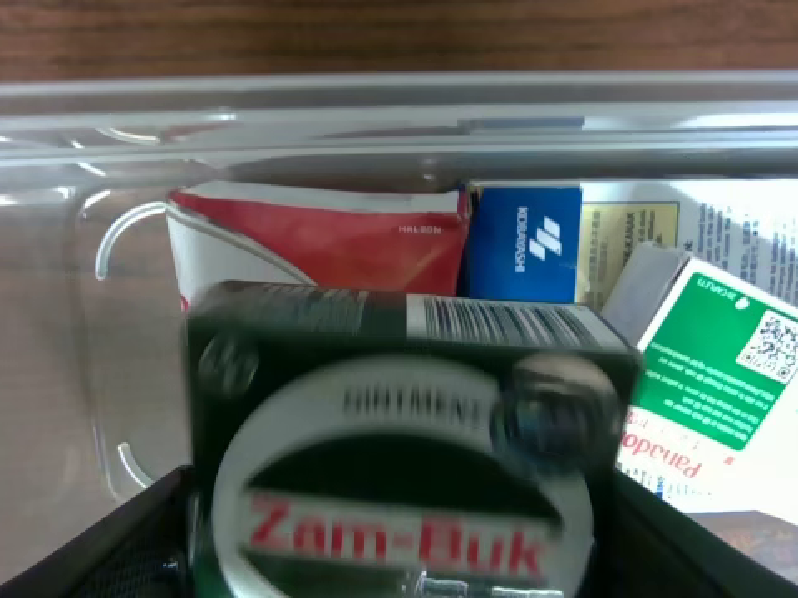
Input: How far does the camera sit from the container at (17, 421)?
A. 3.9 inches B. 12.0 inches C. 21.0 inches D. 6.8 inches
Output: D
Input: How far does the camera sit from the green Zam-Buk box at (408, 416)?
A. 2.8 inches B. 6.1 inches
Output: A
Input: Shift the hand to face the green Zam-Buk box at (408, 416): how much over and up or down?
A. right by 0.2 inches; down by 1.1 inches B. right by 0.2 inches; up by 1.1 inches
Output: B
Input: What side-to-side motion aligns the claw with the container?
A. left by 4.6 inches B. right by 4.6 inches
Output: A
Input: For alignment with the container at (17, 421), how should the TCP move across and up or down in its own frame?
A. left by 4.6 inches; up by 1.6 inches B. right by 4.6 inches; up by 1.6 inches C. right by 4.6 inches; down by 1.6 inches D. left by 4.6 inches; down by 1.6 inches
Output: D
